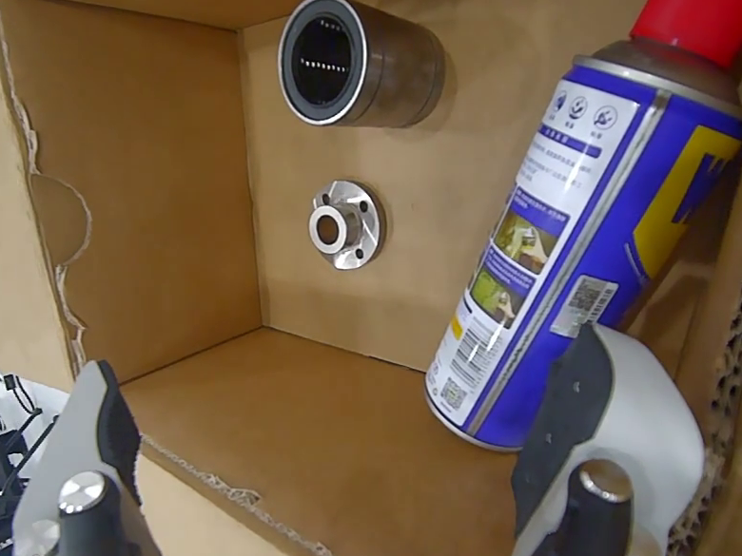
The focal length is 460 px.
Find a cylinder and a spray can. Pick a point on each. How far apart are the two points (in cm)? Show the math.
Cylinder: at (394, 71), depth: about 17.7 cm
Spray can: at (644, 124), depth: about 11.9 cm
Difference in the image plane: about 7.8 cm
Depth difference = 17.7 - 11.9 = 5.8 cm
Straight-line distance = sqrt(difference in the image plane^2 + depth difference^2) = sqrt(7.8^2 + 5.8^2) = 9.7 cm
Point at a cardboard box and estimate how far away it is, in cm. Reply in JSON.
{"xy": [120, 176], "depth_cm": 23.0}
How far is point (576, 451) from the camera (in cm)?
8.2
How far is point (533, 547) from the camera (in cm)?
7.8
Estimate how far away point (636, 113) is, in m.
0.12
